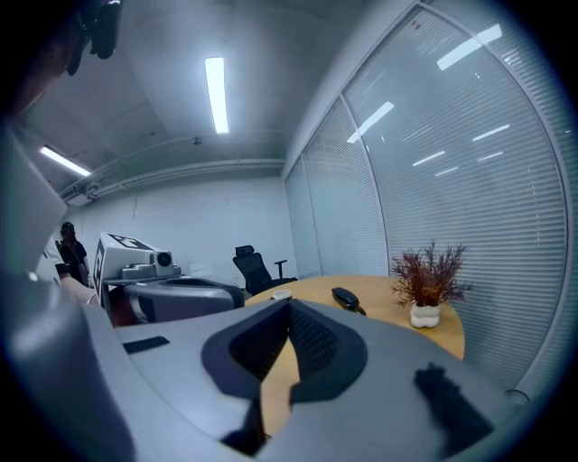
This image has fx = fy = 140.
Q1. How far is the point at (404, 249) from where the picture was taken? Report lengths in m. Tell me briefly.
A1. Maybe 0.74 meters.

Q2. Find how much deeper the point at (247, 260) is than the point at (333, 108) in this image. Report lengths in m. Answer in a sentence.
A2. The point at (247, 260) sits 1.03 meters further back.

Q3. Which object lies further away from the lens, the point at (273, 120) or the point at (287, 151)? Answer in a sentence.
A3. I think the point at (287, 151).

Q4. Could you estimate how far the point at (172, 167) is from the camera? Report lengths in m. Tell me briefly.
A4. Roughly 2.14 meters from the viewpoint.

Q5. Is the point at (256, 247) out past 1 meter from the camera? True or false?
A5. True.

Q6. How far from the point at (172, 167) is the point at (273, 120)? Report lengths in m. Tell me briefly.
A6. ~2.27 meters

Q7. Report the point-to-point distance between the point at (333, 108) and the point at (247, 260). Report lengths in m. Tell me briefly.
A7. Estimated: 2.35 meters.

